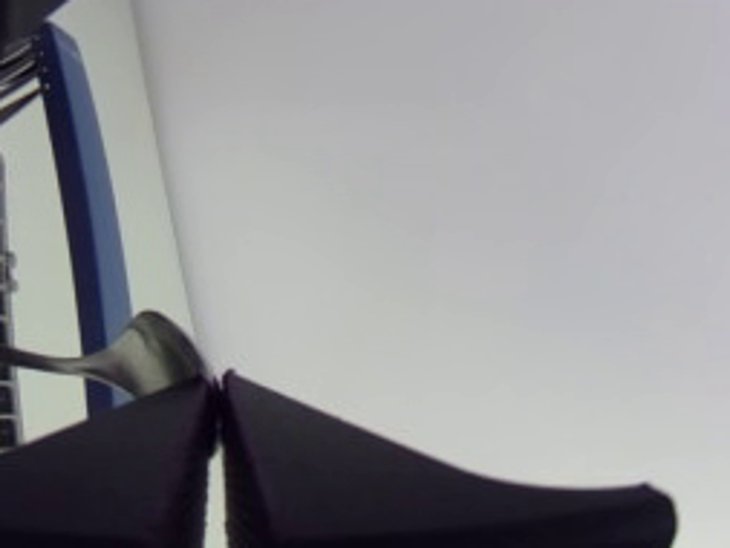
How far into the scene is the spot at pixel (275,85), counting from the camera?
72.7 centimetres
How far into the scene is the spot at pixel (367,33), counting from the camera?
71.1 centimetres
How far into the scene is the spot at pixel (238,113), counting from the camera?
73.5 centimetres
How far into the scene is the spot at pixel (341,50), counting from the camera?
71.5 centimetres
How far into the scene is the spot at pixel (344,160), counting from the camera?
72.2 centimetres
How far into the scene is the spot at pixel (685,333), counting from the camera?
67.9 centimetres
